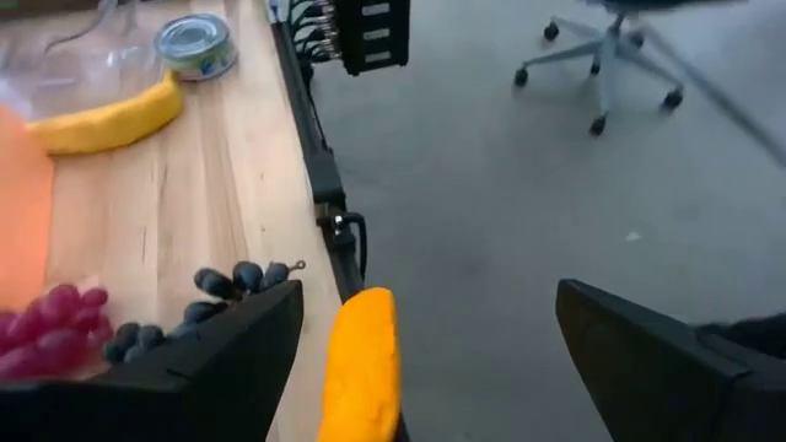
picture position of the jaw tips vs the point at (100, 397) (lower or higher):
higher
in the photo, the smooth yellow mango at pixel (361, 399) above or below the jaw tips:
below
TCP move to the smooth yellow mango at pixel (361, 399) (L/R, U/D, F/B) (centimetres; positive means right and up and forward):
[-3, -12, 9]
